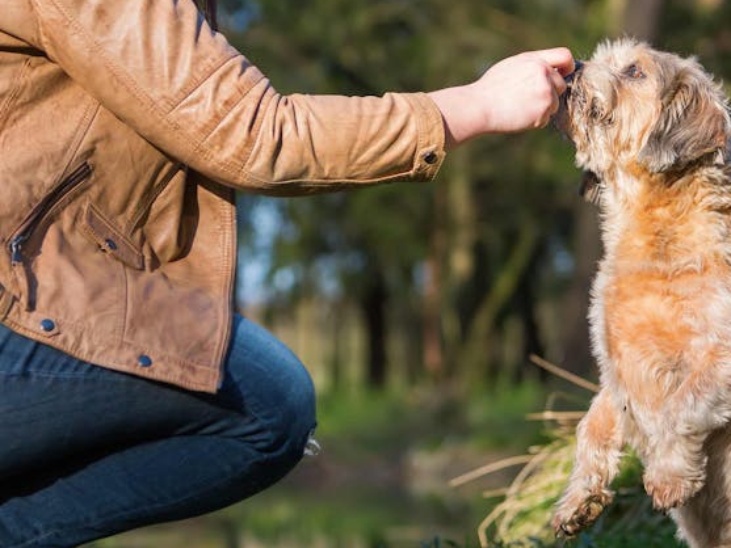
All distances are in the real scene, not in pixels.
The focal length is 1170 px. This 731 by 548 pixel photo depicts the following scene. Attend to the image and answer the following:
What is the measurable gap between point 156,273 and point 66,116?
0.53m

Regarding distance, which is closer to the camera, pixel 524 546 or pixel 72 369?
pixel 72 369

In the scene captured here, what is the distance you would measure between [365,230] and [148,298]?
792 inches

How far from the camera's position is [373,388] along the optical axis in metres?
27.7

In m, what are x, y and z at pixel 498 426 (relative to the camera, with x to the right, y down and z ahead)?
(2.03, 2.34, 17.84)

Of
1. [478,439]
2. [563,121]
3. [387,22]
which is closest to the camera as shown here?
[563,121]

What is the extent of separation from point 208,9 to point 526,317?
24196 mm

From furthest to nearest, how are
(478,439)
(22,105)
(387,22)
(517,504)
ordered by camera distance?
(387,22)
(478,439)
(517,504)
(22,105)

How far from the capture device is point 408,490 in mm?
15807

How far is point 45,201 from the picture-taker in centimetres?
322

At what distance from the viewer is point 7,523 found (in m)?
3.72

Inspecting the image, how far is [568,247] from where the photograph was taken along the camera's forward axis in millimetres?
26831

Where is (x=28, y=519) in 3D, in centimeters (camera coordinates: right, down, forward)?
(-108, 79, 374)

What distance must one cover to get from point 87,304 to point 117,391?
0.98ft

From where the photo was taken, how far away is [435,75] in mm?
19322

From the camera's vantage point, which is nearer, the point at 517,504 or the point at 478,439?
the point at 517,504

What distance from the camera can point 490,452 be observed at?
626 inches

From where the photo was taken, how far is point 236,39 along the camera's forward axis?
14.7 meters

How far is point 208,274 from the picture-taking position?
3648mm

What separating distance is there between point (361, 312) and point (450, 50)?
12848 mm

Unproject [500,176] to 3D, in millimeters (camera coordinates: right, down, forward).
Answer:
(2566, -1856, 22097)

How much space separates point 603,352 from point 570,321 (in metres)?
12.2

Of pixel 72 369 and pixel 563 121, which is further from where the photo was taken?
pixel 563 121
